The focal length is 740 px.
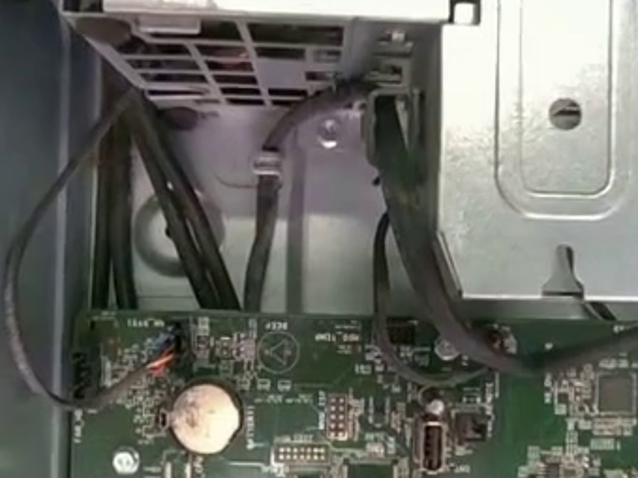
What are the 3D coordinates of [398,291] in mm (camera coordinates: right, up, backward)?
(25, -17, -233)

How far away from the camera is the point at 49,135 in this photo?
209mm

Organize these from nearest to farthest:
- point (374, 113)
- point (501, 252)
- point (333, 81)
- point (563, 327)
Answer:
point (501, 252)
point (374, 113)
point (333, 81)
point (563, 327)

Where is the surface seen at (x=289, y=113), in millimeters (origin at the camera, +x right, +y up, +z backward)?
(-9, 38, -225)

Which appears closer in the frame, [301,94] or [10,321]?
[10,321]

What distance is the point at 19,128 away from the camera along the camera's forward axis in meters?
0.19

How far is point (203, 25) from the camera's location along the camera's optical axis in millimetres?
153

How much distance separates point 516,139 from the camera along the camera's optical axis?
0.14 m

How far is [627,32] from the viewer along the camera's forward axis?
141mm

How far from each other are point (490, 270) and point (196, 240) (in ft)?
0.39

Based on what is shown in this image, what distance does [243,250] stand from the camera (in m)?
0.24

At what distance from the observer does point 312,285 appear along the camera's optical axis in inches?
9.35

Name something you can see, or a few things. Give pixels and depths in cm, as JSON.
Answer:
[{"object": "metal drive cage", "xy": [567, 113], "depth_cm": 14.2}]

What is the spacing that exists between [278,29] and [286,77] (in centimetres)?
4.2

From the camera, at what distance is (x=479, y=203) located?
14.1cm

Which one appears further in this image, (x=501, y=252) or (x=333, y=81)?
(x=333, y=81)

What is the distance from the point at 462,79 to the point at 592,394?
4.92 inches
